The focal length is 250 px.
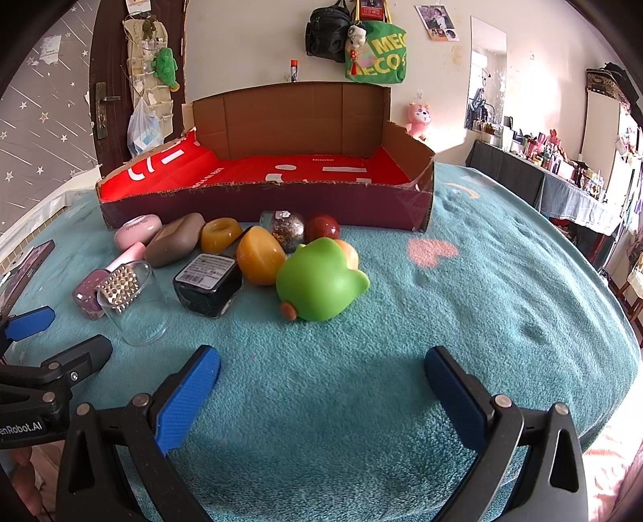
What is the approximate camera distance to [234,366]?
10.5 cm

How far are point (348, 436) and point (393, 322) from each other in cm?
6.6

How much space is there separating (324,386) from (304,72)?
4.933 feet

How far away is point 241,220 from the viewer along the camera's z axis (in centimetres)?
21.0

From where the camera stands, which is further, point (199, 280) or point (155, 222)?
point (155, 222)

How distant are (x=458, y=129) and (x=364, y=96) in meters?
1.334

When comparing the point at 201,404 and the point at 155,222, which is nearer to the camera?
the point at 201,404

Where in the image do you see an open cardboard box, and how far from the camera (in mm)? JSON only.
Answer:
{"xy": [265, 201], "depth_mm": 189}

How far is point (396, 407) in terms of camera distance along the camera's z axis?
91 millimetres

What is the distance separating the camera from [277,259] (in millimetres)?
139

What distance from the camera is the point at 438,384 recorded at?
89mm

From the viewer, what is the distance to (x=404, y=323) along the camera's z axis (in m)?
0.126

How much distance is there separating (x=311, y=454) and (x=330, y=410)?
0.021 m

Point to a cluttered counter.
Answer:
[563,177]

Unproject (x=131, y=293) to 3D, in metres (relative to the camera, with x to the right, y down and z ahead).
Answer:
(-0.127, 0.010, 0.128)

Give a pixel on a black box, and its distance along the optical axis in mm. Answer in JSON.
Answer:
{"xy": [208, 279], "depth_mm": 125}

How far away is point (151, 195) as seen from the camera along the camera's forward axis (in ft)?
0.595

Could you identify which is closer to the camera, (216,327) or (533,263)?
(216,327)

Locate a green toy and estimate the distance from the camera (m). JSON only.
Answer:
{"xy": [320, 279], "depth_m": 0.115}

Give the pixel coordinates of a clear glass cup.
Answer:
[135, 301]

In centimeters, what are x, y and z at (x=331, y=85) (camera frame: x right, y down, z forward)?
(1.5, -32.0, 31.4)

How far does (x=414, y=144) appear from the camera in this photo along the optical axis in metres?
0.201
